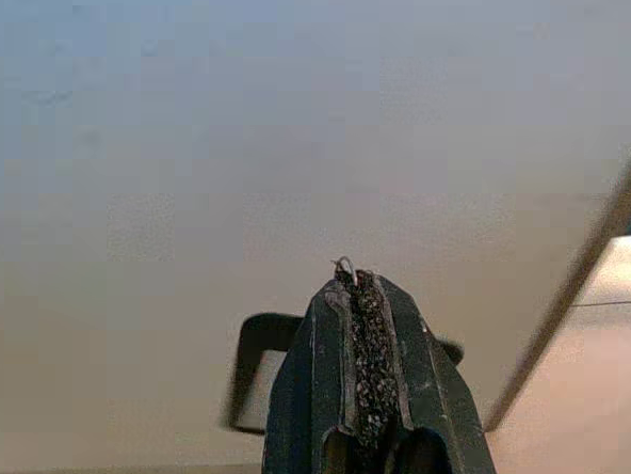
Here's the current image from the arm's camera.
**Tell me how far into the scene the spot at [312, 464] sits, measured from the camera. I need it in centimetres.**
6.3 cm

**Tell me how far into the scene the spot at [432, 413] sits, measured from the camera. I need it in centimetres.**
6.9 cm

**Tell me how far into the scene the spot at [343, 460] sits, measured from the camera. I need it in centimetres.**
6.7 cm

**Tell me how far into the scene the spot at [406, 454] sits, measured from the camera. I need it in centimetres.**
6.9 cm

**Tell me how far into the scene the spot at [280, 420] sits, measured from the camera. I need it in centimetres.**
7.1 cm

